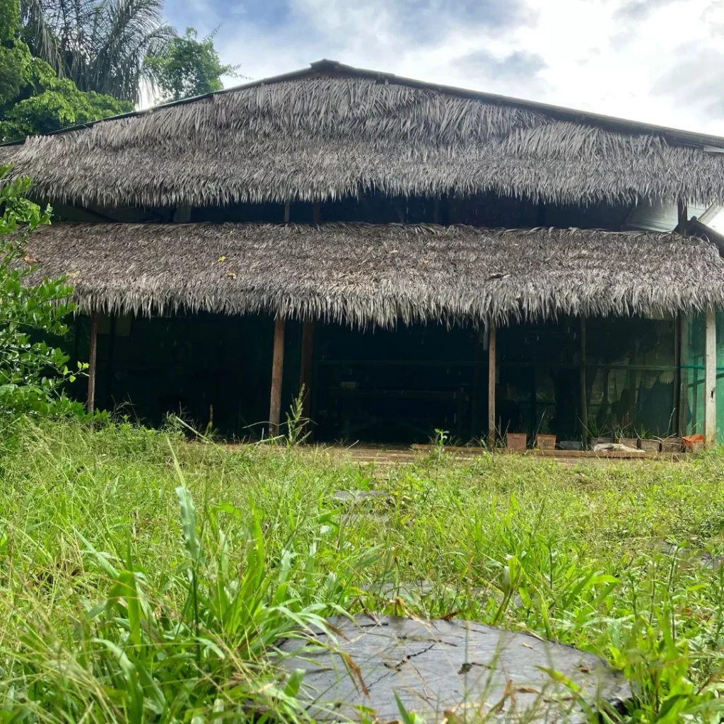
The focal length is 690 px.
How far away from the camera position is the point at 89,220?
10.1 meters

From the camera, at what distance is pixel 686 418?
9.08 metres

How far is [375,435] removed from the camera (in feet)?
32.4

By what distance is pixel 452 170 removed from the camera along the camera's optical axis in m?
8.23

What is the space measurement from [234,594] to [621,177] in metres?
7.65

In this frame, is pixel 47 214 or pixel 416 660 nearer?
pixel 416 660

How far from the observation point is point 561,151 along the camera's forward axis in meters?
8.26

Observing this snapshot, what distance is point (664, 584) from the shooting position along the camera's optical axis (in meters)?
2.31

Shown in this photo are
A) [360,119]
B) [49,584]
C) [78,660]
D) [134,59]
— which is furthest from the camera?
[134,59]

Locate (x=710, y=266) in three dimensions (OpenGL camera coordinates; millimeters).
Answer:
(3677, 1002, -7309)

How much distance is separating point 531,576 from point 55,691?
5.10 feet

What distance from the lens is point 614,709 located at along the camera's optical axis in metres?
1.40

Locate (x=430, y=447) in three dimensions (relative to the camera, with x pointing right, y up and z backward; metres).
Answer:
(0.67, -0.83, -6.72)

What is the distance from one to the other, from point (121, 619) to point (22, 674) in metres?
0.22

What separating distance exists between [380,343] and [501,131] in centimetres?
324

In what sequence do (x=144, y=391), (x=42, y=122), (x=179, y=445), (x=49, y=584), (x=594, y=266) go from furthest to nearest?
(x=42, y=122), (x=144, y=391), (x=594, y=266), (x=179, y=445), (x=49, y=584)

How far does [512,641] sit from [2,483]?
100 inches

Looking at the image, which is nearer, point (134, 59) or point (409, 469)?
point (409, 469)

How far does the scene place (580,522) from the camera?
11.1ft

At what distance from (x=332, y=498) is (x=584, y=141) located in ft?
21.1

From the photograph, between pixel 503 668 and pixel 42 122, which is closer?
pixel 503 668

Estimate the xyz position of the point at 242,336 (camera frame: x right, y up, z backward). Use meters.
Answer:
(-1.82, 0.39, -10.51)

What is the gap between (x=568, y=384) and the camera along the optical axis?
9.14m
